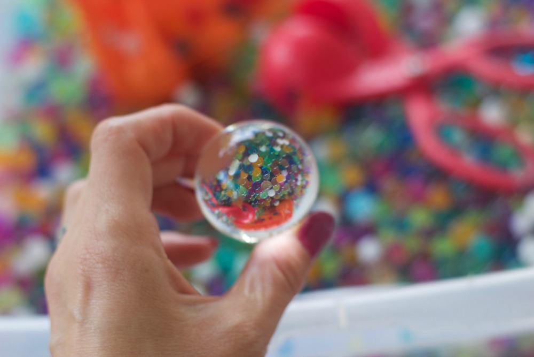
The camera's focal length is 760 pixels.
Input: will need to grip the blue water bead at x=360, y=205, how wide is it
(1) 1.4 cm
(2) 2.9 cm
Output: (1)
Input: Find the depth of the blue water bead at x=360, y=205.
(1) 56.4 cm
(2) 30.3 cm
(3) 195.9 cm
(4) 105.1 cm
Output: (2)
